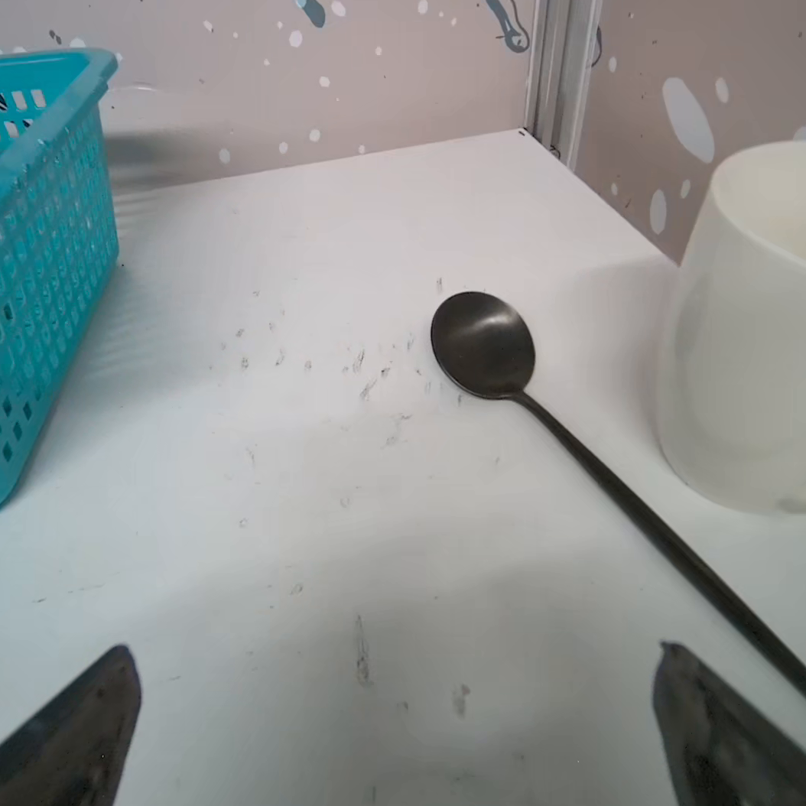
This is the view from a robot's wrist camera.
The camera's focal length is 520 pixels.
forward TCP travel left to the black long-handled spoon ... 17.1 cm
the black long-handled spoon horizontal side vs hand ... Right
